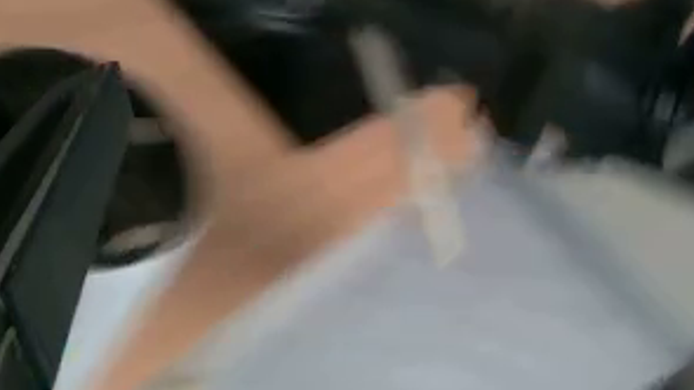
quick q: the spot at pixel (554,313) farther from cam than the spot at pixel (259,261)?
A: No B: Yes

B

The spot at pixel (549,224) and the spot at pixel (109,43): which of them is farther from the lens?
A: the spot at pixel (109,43) B: the spot at pixel (549,224)

B

Can you tell if the spot at pixel (144,15) is closer to the camera than the spot at pixel (285,43)?
A: Yes B: No

A

The spot at pixel (109,43) is how far from the spot at pixel (554,313)?
A: 168.3cm B: 77.6cm

A

Where along the depth axis is the spot at pixel (278,118), counting from the camera?
A: 81.5cm B: 47.0cm C: 27.1cm

A

